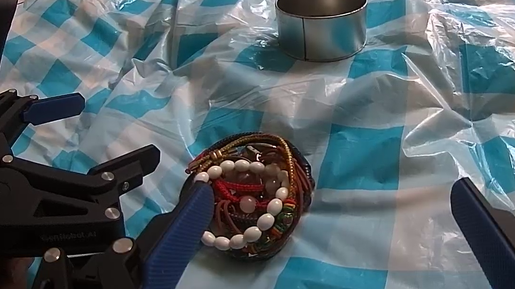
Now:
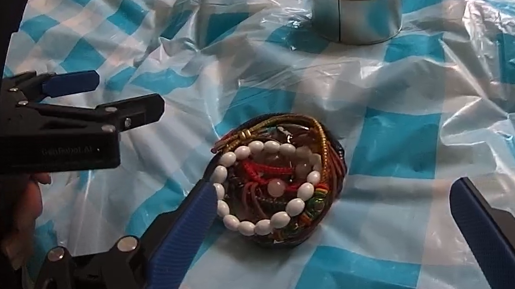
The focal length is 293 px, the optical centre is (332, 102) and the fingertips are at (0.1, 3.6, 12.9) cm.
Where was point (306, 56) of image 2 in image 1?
[273, 75]
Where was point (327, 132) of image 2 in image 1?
[293, 149]
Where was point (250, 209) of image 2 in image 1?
[224, 225]
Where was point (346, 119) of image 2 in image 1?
[312, 136]
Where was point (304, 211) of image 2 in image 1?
[273, 225]
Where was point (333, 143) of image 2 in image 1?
[299, 160]
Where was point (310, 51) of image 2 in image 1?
[276, 70]
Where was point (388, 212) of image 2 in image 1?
[354, 223]
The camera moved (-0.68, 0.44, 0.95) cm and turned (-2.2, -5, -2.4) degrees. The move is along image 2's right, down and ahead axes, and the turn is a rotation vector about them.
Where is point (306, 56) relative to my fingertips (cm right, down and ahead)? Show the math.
In image 1: (273, 75)
Lens distortion: small
With the camera's turn undone = (273, 75) rotated by (2.2, 5, 2.4) degrees = (300, 62)
Shift in x = 300 - 306 = -6 px, too small to triangulate
Depth ~ 25.8 cm
Right of the camera = (x - centre x) * depth / focal length = (306 - 332) * 25.8 / 293 = -2.3 cm
Down from the camera = (y - centre y) * depth / focal length = (56 - 102) * 25.8 / 293 = -4.1 cm
Offset = (right, down, depth) - fingertips = (-2.3, -4.1, 25.8) - (0.1, 3.6, 12.9) = (-2.4, -7.7, 12.9) cm
Would closing now pinch that exact spot? no
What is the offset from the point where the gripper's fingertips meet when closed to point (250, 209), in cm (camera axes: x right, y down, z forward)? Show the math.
In image 1: (224, 225)
Lens distortion: too large to triangulate
Depth ~ 14.4 cm
Right of the camera ~ -4.4 cm
Down from the camera ~ 5.7 cm
Offset = (right, down, depth) - fingertips = (-4.4, 5.7, 14.4) - (0.1, 3.6, 12.9) = (-4.5, 2.1, 1.5) cm
Would closing now pinch that exact spot? no
